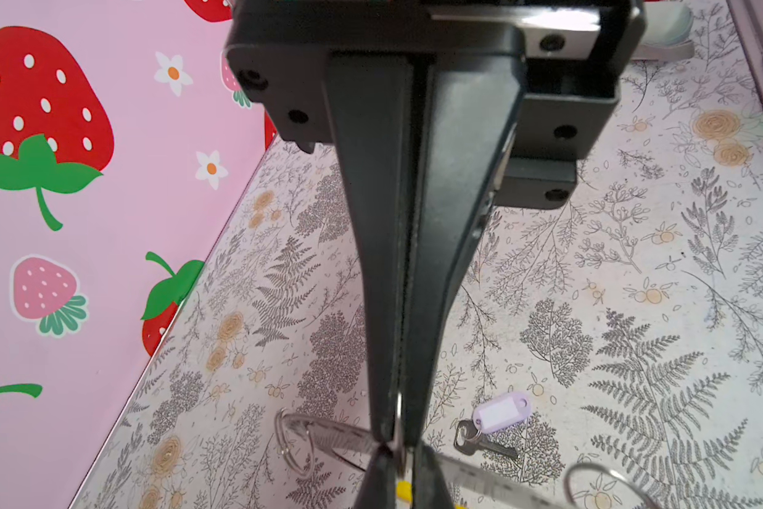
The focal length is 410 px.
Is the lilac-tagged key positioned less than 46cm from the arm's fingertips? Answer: yes
